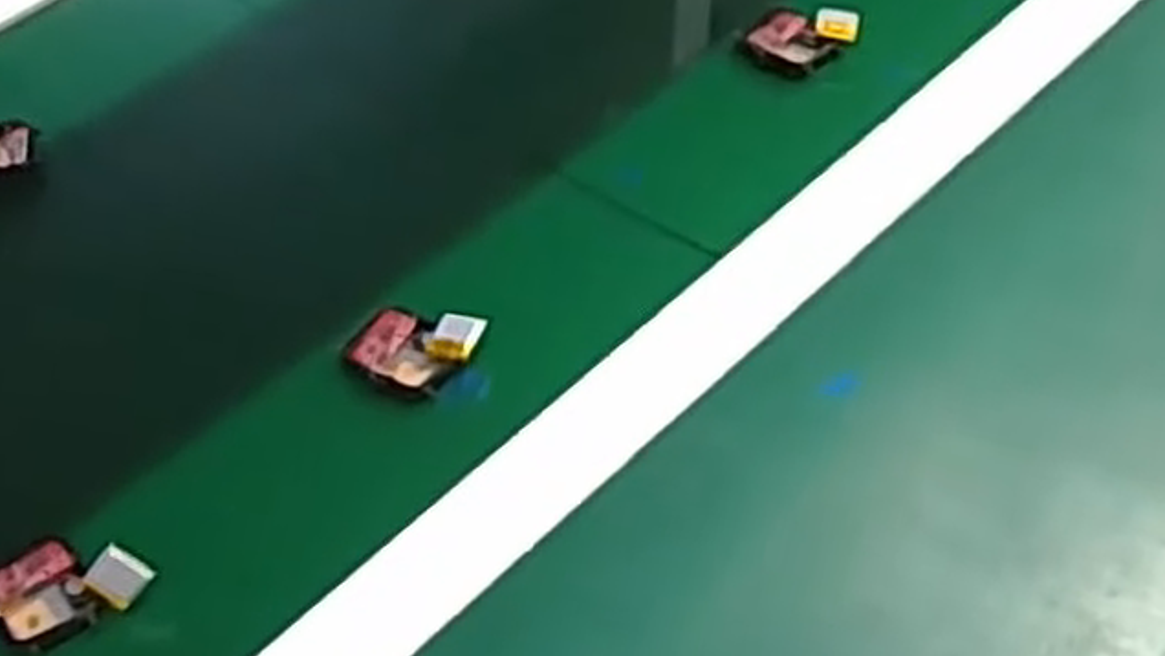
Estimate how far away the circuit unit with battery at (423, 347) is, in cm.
60.5
